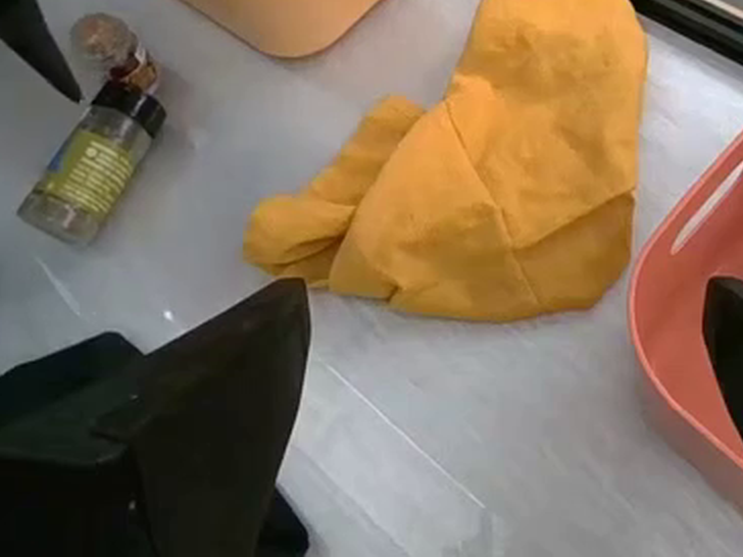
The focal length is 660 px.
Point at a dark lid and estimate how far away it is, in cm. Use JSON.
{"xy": [119, 96], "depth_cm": 43.9}
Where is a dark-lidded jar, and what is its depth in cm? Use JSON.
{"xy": [68, 203], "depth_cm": 40.6}
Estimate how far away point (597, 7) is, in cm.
43.7
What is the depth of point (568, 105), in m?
0.399
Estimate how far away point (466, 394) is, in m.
0.362
